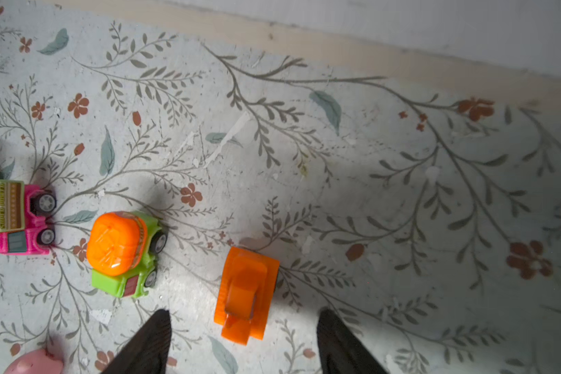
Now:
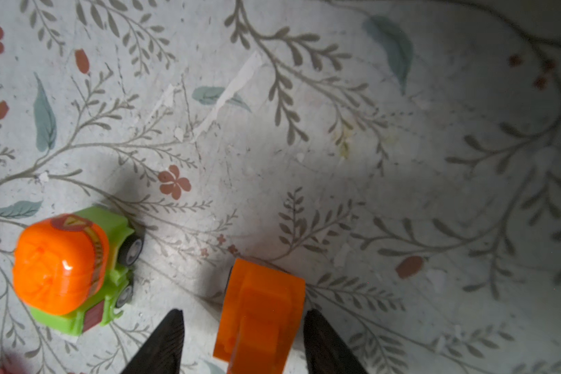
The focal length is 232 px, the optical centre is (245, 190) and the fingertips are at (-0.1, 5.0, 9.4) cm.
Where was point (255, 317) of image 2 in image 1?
[241, 279]
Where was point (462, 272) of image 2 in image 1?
[392, 255]
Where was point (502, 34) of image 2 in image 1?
[392, 100]
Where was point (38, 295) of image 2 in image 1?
[102, 259]
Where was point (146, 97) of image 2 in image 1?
[176, 139]
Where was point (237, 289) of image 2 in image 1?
[231, 263]
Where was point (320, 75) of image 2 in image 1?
[285, 125]
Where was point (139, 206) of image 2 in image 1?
[166, 212]
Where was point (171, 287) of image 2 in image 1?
[185, 273]
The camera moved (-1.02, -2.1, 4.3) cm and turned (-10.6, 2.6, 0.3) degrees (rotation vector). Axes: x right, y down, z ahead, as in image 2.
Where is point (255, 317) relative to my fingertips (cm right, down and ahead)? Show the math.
Match in image 1: (241, 279)
Lens distortion: small
Corrected for the turn = (241, 279) rotated by (10.6, -2.6, -0.3) degrees = (231, 233)
Shift in y = 233 - 317 = -84 px
Pixels from centre = 233 - 190 = 43 px
Depth = (focal length * move down - pixels from centre * move ahead) / shift = (232 * (-2.1) - 43 * 4.3) / (-84) = (-487.2 - 184.9) / (-84) = -672.1 / (-84) = 8.0 cm
Right of the camera ~ 0.4 cm
Down from the camera ~ 4.1 cm
Offset = (right, down, depth) - fingertips = (0.4, 4.1, 8.0) - (-0.1, 5.0, 9.4) = (0.5, -0.9, -1.4) cm
Between the fingers? maybe
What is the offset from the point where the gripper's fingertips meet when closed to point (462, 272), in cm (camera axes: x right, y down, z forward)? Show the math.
Match in image 1: (392, 255)
Lens distortion: small
Corrected for the turn = (392, 255) rotated by (10.6, -2.6, -0.3) degrees = (373, 209)
Shift in x = 373 - 462 = -89 px
Pixels from centre = 373 - 245 = 128 px
Depth = (focal length * move right - pixels from centre * move ahead) / shift = (232 * (-1.02) - 128 * 4.3) / (-89) = (-236.64 - 550.4) / (-89) = -787.04 / (-89) = 8.8 cm
Right of the camera ~ 8.3 cm
Down from the camera ~ 2.9 cm
Offset = (right, down, depth) - fingertips = (8.3, 2.9, 8.8) - (-0.1, 5.0, 9.4) = (8.4, -2.1, -0.6) cm
Between the fingers? no
